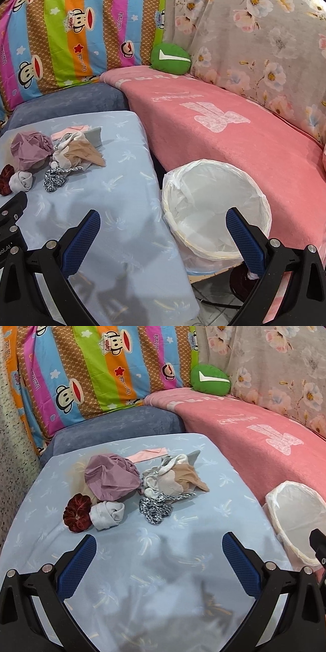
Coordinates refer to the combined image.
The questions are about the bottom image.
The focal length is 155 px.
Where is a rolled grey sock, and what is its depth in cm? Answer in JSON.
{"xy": [107, 514], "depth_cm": 26.5}
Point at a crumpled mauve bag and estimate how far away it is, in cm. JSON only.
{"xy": [111, 479], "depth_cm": 26.6}
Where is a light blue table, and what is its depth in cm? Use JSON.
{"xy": [181, 564], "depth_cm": 22.5}
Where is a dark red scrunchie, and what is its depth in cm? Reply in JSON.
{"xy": [77, 513], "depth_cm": 27.9}
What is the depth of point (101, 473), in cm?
27.9
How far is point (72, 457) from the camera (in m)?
0.512
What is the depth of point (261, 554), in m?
0.215
